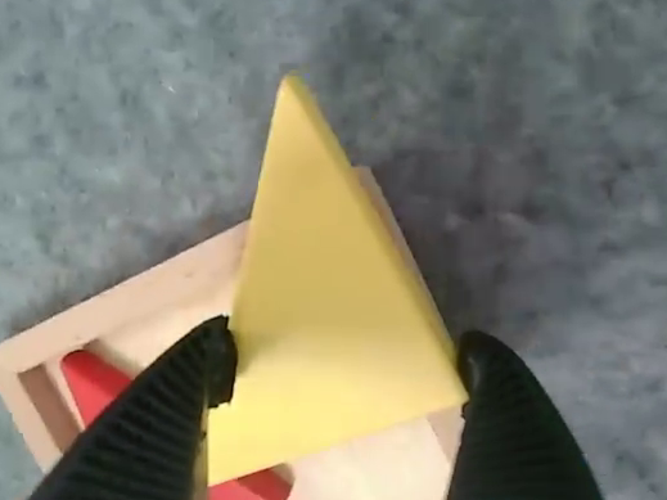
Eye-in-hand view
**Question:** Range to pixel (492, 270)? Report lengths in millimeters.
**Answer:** 124mm

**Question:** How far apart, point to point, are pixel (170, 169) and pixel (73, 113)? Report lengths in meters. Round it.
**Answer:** 0.03m

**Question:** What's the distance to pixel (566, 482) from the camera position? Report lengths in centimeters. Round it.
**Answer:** 8cm

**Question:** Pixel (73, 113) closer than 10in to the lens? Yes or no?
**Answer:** yes

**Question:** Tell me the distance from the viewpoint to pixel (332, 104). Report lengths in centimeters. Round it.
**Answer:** 13cm

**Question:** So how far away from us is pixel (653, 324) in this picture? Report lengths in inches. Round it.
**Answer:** 5in

